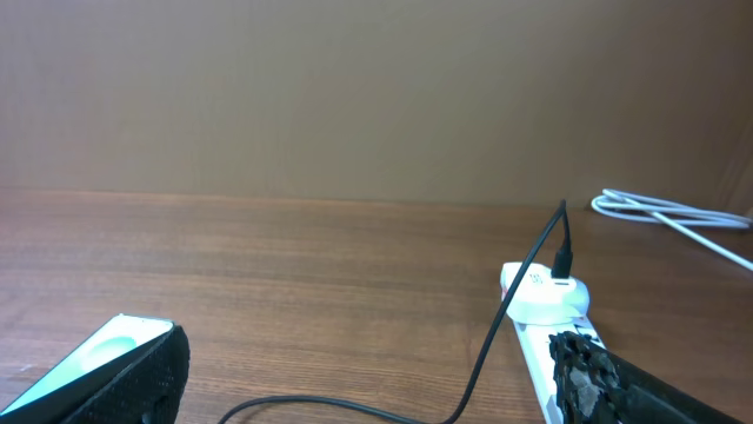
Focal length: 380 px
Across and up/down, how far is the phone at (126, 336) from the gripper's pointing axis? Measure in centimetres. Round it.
left: 23 centimetres / down: 18 centimetres
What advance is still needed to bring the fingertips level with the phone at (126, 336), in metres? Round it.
approximately 0.19 metres
